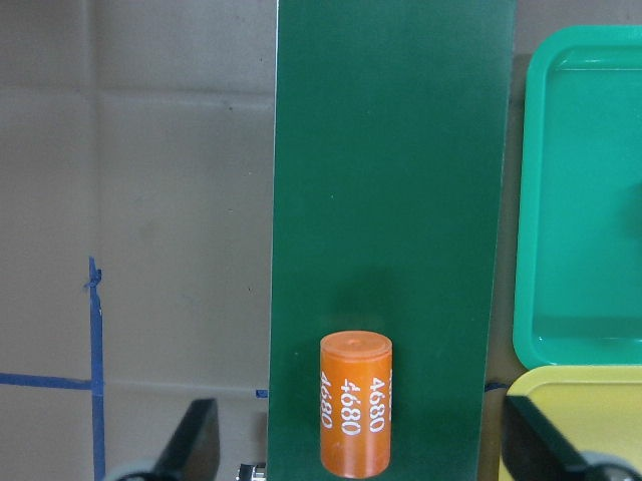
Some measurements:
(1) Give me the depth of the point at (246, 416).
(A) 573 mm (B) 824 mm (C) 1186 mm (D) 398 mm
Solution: (D) 398 mm
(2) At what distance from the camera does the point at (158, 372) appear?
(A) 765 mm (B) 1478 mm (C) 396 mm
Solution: (C) 396 mm
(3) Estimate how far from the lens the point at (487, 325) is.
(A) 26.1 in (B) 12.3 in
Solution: (B) 12.3 in
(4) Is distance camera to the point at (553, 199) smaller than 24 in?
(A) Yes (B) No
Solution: (A) Yes
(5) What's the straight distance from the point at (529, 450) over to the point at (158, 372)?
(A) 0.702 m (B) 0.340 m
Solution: (B) 0.340 m
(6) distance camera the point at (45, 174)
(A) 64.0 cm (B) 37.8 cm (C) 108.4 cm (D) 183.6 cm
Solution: (B) 37.8 cm
